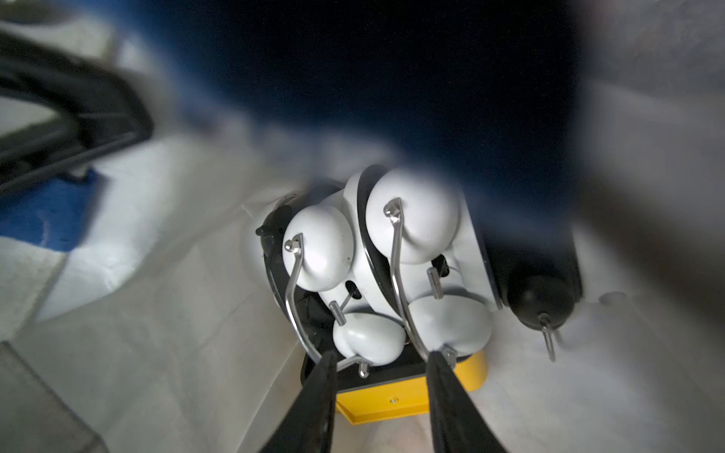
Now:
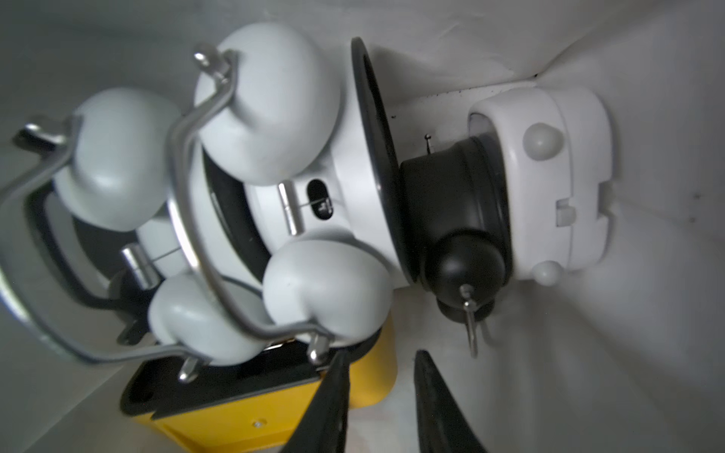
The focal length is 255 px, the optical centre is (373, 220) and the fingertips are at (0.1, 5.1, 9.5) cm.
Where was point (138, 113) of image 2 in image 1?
[331, 227]
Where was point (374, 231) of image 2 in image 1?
[480, 287]
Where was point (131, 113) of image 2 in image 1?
[327, 228]
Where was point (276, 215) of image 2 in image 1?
[412, 278]
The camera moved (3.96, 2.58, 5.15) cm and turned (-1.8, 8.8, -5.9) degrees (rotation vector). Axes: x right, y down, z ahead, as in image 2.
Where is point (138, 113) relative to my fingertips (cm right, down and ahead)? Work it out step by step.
Same point in image 1: (331, 227)
Lens distortion: small
Corrected for the turn = (331, 227) rotated by (1.8, -8.8, 5.9) degrees = (289, 213)
Parallax in x = 289 − 138 = 151 px
Pixels from centre = 289 − 373 = -84 px
Depth = (focal length × move right − pixels from centre × move ahead) ÷ parallax = (255 × 3.96 − (-84) × 5.15) ÷ 151 = (1009.8 − (-432.6)) ÷ 151 = 1442.4 ÷ 151 = 9.6 cm
Right of the camera ≈ -9.0 cm
Down from the camera ≈ -3.8 cm
Offset = (right, down, depth) − fingertips = (-9.0, -3.8, 9.6) − (0.1, 5.1, 9.5) = (-9.1, -8.9, 0.1) cm
Between the fingers? no
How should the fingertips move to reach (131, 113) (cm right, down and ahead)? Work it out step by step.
Same point in image 1: (327, 228)
Lens distortion: small
Corrected for the turn = (327, 228) rotated by (1.8, -8.8, 5.9) degrees = (285, 213)
Parallax in x = 285 − 131 = 154 px
Pixels from centre = 285 − 373 = -88 px
Depth = (focal length × move right − pixels from centre × move ahead) ÷ parallax = (255 × 3.96 − (-88) × 5.15) ÷ 154 = (1009.8 − (-453.2)) ÷ 154 = 1463 ÷ 154 = 9.5 cm
Right of the camera ≈ -9.1 cm
Down from the camera ≈ -3.7 cm
Offset = (right, down, depth) − fingertips = (-9.1, -3.7, 9.5) − (0.1, 5.1, 9.5) = (-9.2, -8.8, 0.0) cm
Between the fingers? no
